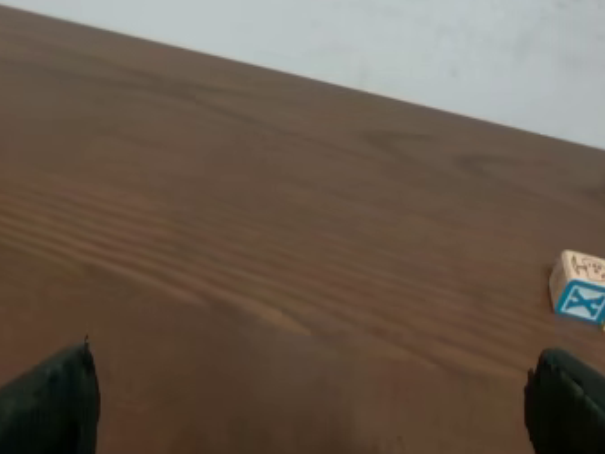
1. Scanning the photo from its left edge to its right, does the centre come before or after the blue-lettered block at x=584, y=288?
Before
2. Which direction, left or right, do you sweep the blue-lettered block at x=584, y=288 to get it farther from the gripper, as the camera sees it?
Right
